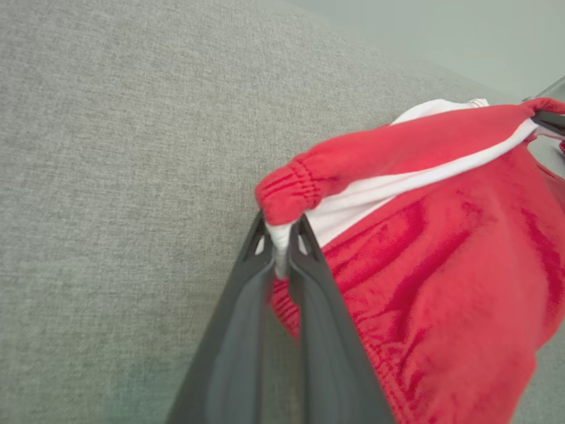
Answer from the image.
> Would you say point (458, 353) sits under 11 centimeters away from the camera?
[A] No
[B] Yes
A
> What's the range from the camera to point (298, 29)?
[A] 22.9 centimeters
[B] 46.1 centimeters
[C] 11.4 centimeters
A
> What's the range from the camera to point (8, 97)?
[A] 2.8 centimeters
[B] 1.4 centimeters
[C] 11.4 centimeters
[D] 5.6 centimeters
C
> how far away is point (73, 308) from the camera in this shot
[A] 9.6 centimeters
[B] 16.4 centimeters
A
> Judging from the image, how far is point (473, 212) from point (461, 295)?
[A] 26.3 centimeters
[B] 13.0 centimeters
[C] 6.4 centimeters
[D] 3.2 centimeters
C
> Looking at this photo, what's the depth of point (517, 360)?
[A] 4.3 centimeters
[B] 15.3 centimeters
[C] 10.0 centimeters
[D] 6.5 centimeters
B
